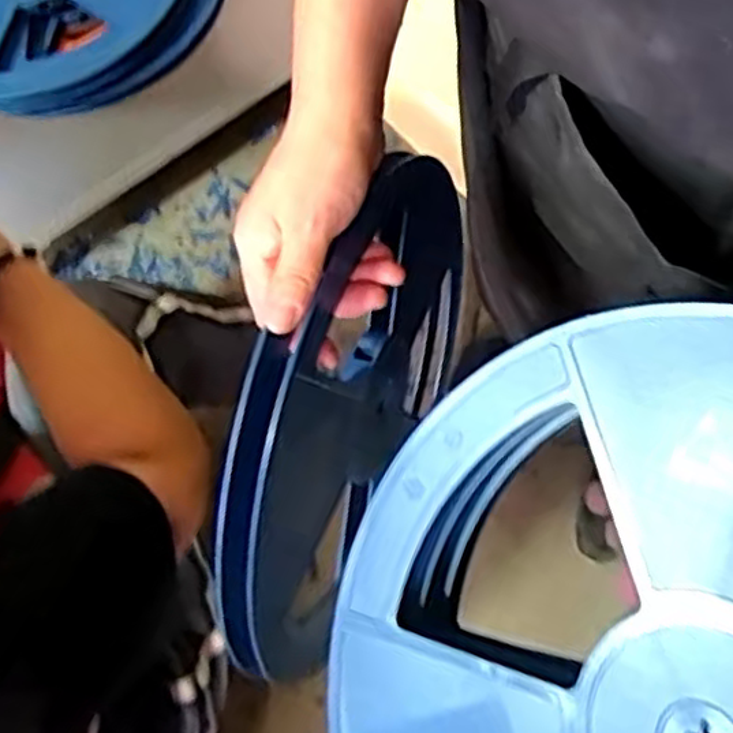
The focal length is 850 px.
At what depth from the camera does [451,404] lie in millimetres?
386

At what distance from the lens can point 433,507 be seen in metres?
0.402

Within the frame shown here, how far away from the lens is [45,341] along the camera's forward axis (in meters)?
0.591

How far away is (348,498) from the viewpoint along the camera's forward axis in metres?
0.566

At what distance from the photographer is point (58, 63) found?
83.4 centimetres

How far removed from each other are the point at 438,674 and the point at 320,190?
0.727 ft

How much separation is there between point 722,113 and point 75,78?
69.3cm

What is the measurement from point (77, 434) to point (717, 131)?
1.486 ft

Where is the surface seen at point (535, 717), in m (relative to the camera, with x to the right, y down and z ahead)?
(0.072, 0.138, 0.372)

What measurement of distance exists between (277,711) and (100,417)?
0.687 m

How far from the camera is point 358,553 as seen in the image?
16.39 inches

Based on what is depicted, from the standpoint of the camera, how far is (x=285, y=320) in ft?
1.358

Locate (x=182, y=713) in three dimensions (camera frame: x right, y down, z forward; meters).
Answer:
(-0.142, 0.270, 0.787)

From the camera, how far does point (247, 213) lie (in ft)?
1.397

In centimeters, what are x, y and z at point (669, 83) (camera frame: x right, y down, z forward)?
(10.9, -10.1, 27.9)

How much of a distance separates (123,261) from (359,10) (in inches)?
40.13

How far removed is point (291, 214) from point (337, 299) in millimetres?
60

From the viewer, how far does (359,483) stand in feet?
1.881
